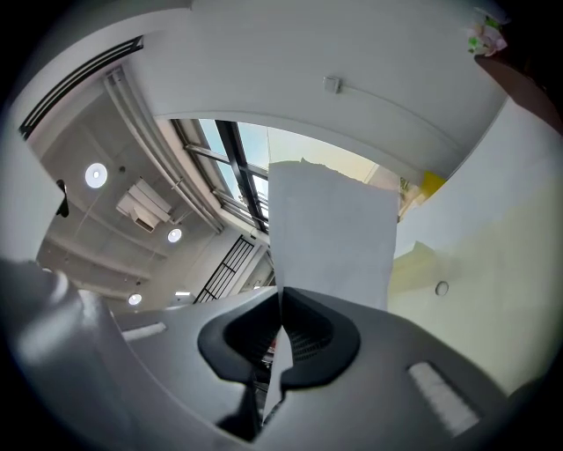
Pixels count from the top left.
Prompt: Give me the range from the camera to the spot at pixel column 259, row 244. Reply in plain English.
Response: The camera is separated from the spot at pixel column 259, row 244 by 515 centimeters.

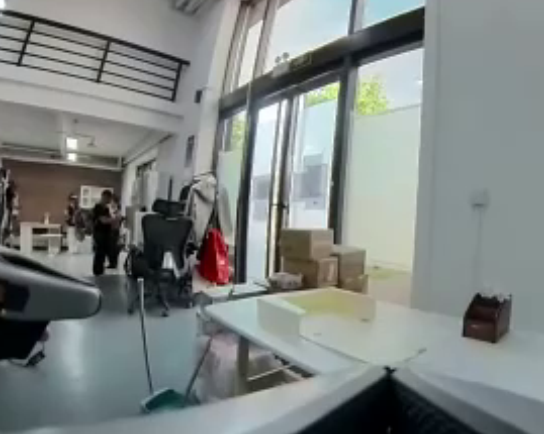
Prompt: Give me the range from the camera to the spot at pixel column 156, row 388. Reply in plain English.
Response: The camera is separated from the spot at pixel column 156, row 388 by 182 centimeters.

